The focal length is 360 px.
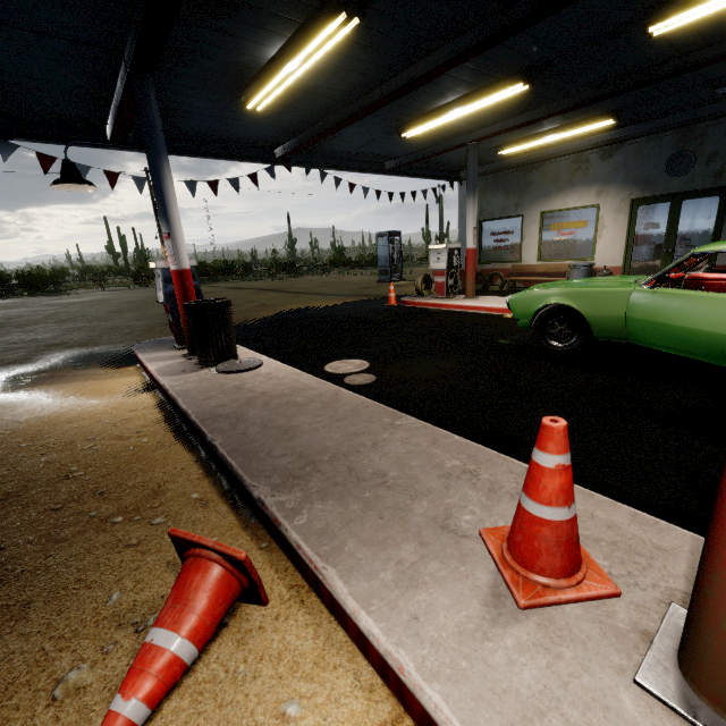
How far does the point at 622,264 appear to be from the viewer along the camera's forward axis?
10.3 metres

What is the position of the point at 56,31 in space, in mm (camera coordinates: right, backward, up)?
(-3543, -4191, 3831)

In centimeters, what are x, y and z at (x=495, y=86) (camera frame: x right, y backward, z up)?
(230, -632, 481)

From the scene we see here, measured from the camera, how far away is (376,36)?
4746 mm

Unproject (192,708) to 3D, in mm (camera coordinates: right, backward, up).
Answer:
(-627, -1334, -1269)

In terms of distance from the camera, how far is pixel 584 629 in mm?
1348

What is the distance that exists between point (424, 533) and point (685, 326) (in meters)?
3.75

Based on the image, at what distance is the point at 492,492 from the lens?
2127 millimetres

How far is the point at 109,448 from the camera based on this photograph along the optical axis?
335 cm

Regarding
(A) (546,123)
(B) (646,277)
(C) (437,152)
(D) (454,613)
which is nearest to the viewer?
(D) (454,613)

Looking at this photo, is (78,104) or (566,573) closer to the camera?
(566,573)

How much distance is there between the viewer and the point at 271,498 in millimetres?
2219

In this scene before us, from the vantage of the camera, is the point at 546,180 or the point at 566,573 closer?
the point at 566,573

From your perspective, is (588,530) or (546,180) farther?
(546,180)

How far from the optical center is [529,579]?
152 cm

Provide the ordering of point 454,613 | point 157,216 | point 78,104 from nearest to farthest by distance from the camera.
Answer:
point 454,613 → point 78,104 → point 157,216

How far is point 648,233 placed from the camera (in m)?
9.80

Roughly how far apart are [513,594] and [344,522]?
0.87 metres

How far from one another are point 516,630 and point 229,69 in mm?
7042

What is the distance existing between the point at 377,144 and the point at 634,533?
10.1m

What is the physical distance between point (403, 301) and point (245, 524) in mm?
9686

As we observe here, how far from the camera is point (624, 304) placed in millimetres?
4418

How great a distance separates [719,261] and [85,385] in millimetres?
13490
